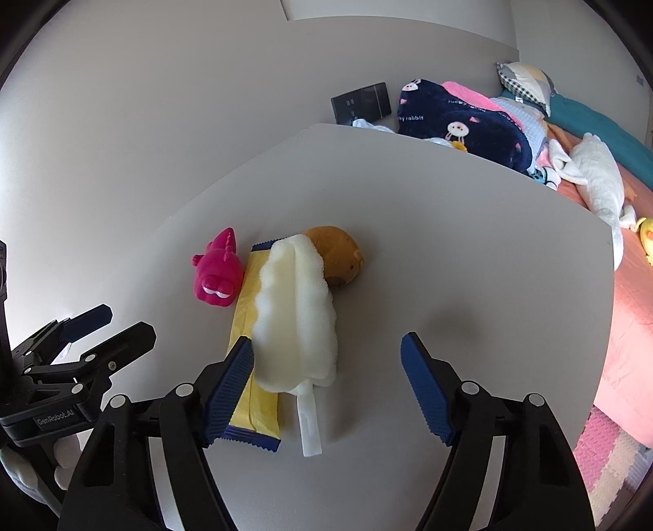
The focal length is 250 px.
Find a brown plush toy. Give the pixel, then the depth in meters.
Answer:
[341,253], 0.158 meters

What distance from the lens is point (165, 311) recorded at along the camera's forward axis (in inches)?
7.83

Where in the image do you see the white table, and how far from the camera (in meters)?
(469, 266), 0.156 meters

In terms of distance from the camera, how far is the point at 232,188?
0.31 meters

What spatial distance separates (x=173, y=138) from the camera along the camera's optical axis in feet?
0.86

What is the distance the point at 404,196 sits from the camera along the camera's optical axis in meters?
0.22

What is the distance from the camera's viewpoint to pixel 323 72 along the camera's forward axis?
350mm

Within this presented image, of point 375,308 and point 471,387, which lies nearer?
point 471,387

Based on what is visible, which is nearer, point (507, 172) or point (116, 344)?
point (116, 344)

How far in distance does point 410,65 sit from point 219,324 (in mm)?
716

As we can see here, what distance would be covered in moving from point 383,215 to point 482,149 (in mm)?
312

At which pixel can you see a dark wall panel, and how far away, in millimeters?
[361, 102], 432 millimeters

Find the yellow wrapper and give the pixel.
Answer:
(245,323)

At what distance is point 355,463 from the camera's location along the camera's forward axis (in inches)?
3.99

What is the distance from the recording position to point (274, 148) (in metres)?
0.37

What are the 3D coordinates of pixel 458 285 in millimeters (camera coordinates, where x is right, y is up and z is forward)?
(87, -7, 150)

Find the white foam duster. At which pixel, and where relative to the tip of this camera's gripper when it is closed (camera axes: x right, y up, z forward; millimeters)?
[296, 315], offset (-16, 17, -11)

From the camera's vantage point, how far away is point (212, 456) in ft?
0.37

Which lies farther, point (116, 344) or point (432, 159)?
point (432, 159)

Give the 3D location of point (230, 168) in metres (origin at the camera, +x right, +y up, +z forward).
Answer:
(-0.152, 0.168, 0.351)

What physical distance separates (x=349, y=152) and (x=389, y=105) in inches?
12.77

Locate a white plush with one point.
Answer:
(598,180)

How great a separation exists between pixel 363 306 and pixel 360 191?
12.7 centimetres
